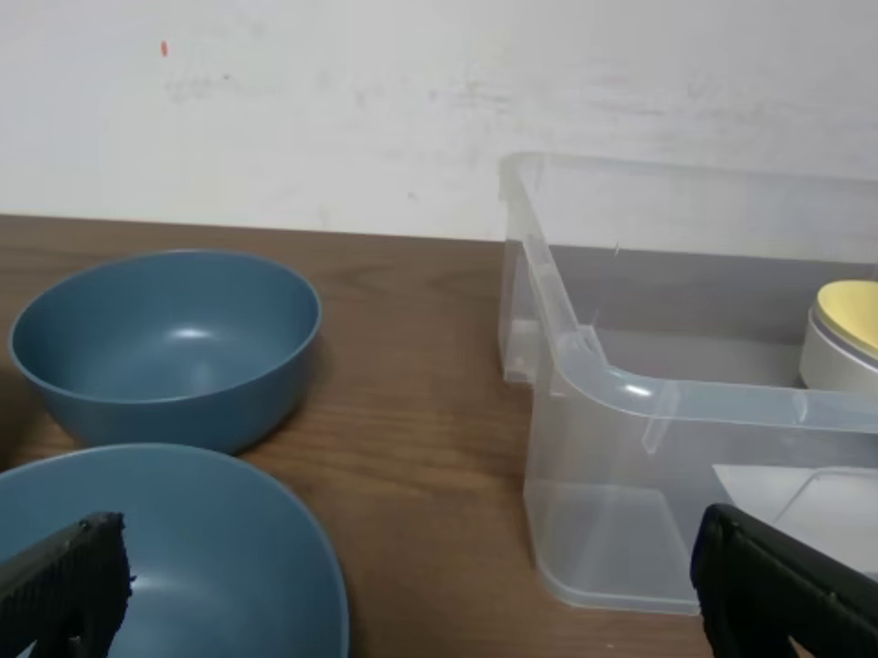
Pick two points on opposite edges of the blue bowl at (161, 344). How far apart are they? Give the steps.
Actual size: about 15.5 cm
Opposite edges: (9, 340), (307, 356)
Size in the image = sqrt((307 - 9)^2 + (356 - 340)^2) = 298 px
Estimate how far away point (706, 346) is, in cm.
45.8
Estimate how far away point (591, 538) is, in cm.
23.8
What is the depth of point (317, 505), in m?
0.306
